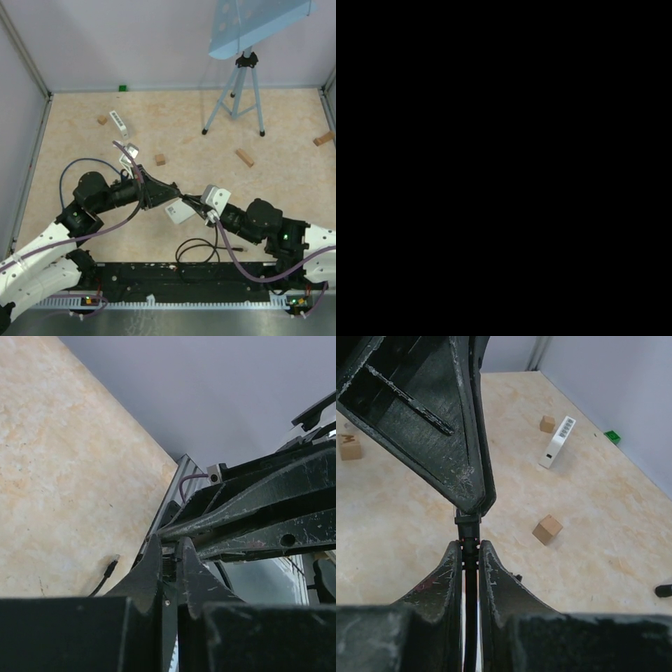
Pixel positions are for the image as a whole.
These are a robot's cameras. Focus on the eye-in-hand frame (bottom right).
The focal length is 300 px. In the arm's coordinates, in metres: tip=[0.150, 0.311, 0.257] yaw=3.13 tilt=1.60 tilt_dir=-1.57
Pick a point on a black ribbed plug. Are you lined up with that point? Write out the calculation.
Black ribbed plug: at (467, 533)
Where the gripper would land if it went straight down: (473, 547)
Offset right in the image ≈ -0.006 m
Offset up in the image ≈ -0.001 m
Image right, in the arm's axes = (cos(yaw), sin(yaw)) = (cos(3.13), sin(3.13)) = (-1.000, 0.012)
Image up, in the arm's axes = (-sin(yaw), cos(yaw)) = (-0.012, -1.000)
Move = offset right × image right + offset up × image up = -0.006 × (-1.000, 0.012) + (-0.001) × (-0.012, -1.000) = (0.006, 0.001) m
Target = tip + move = (0.150, 0.311) + (0.006, 0.001) = (0.156, 0.312) m
Distance to move = √(0.006² + 0.001²) = 0.006 m
Lined up (within 0.02 m)? 0.006 < 0.02, so yes
